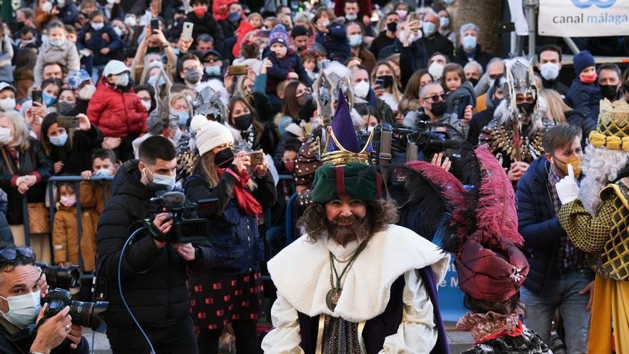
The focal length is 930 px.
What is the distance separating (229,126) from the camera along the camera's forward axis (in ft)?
29.5

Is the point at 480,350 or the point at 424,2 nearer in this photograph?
the point at 480,350

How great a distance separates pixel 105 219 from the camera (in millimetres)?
5777

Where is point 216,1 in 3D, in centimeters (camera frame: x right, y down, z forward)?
(-174, -314, 1655)

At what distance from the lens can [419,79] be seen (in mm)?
10102

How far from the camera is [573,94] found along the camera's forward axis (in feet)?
32.8

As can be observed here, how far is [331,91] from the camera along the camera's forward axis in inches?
339

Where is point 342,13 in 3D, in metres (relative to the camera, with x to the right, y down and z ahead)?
(0.49, -2.91, 16.56)

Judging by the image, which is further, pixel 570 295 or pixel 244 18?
pixel 244 18

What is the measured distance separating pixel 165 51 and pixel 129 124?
2.54 meters

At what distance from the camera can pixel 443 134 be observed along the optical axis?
6.44m

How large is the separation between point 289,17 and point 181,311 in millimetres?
10810

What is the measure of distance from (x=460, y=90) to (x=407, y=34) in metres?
3.05

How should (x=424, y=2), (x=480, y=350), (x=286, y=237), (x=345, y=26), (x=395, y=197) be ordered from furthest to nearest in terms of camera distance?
(x=424, y=2) > (x=345, y=26) > (x=286, y=237) > (x=395, y=197) > (x=480, y=350)

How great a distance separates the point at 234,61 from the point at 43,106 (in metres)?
3.33

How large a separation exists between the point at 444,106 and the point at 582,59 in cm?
220

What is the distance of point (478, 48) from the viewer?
1351cm

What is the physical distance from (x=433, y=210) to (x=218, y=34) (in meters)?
11.0

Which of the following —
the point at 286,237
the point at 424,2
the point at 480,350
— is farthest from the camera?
the point at 424,2

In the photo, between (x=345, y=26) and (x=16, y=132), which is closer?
(x=16, y=132)

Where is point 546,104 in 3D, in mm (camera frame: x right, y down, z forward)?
(2207, -694, 8828)

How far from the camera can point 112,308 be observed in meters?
5.79

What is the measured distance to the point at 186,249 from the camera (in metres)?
5.75
